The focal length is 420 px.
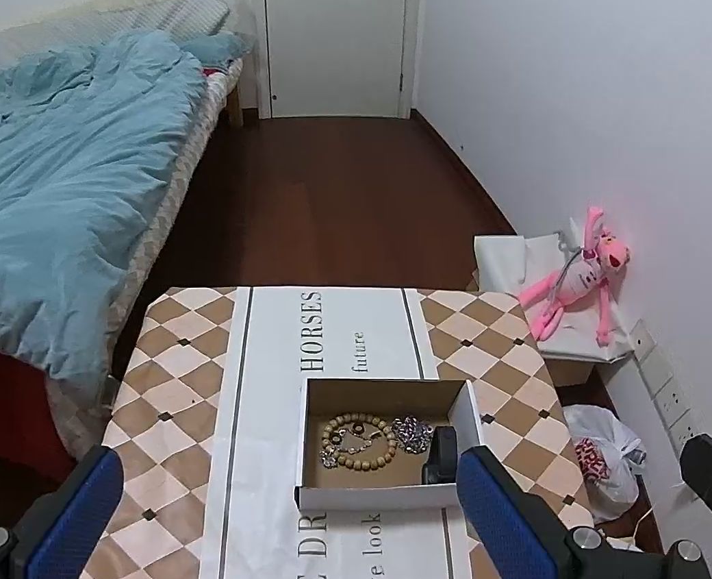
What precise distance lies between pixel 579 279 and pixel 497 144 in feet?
2.65

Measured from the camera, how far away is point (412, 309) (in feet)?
2.00

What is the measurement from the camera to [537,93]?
120.5 centimetres

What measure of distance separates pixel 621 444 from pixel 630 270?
415mm

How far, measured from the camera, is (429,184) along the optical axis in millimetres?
1888

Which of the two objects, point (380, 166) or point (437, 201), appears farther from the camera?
point (380, 166)

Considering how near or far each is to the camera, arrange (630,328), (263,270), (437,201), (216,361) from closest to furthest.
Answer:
(216,361) → (630,328) → (263,270) → (437,201)

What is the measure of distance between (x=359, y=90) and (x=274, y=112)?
53.7 cm

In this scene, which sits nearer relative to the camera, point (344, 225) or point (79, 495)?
point (79, 495)

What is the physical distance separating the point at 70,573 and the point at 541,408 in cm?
54.2

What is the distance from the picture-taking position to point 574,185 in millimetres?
1103

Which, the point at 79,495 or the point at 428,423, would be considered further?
the point at 428,423

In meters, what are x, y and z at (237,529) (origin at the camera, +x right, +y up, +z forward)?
(-0.110, -0.235, 0.352)

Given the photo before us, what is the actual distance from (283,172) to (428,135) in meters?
0.94

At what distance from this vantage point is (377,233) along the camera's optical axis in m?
1.54

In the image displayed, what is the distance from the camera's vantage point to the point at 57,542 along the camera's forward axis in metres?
0.06

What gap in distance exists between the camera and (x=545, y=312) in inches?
38.71

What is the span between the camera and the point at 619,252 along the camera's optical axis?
2.874ft

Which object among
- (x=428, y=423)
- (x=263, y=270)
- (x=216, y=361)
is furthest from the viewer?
(x=263, y=270)

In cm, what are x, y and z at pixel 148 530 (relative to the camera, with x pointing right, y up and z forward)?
(-20.2, -24.1, 33.3)

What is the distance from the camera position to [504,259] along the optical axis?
1136 mm

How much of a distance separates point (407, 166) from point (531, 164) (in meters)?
0.79

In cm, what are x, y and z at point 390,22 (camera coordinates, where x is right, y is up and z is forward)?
(26.0, 154.0, 208.4)
